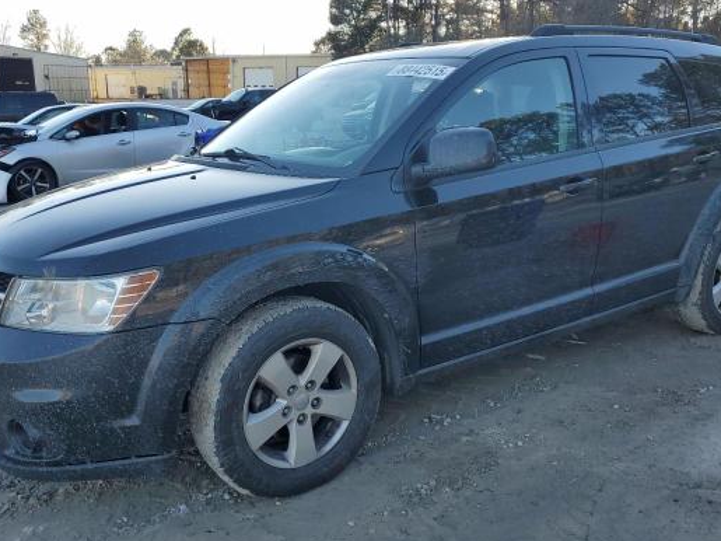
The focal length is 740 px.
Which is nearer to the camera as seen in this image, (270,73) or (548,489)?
(548,489)

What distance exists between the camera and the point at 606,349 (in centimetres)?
467

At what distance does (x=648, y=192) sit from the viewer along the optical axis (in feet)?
13.5

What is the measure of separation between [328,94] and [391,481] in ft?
6.70

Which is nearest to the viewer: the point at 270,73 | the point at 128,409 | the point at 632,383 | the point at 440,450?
the point at 128,409

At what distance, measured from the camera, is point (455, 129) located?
3.18m

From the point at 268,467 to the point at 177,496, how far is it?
44 cm

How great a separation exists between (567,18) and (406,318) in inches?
1502

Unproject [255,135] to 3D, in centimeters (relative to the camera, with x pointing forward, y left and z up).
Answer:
(395, 56, 72)

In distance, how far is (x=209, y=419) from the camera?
2.76 metres

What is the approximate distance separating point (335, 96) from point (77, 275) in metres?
1.84

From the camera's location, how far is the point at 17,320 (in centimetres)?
265

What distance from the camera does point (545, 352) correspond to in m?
4.64

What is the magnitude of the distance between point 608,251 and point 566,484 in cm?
141

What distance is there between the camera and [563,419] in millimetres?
3722

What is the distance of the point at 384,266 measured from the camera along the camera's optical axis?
314 cm

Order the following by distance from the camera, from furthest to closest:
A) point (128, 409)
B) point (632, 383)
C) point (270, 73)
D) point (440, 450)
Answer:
point (270, 73), point (632, 383), point (440, 450), point (128, 409)

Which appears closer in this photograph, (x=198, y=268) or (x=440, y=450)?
(x=198, y=268)

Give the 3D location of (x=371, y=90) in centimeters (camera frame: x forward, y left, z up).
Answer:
(375, -6, 91)

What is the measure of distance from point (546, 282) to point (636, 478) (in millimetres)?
1039

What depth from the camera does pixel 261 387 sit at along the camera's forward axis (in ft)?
9.64

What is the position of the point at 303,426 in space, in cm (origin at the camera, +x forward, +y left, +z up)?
(301, 23, -63)
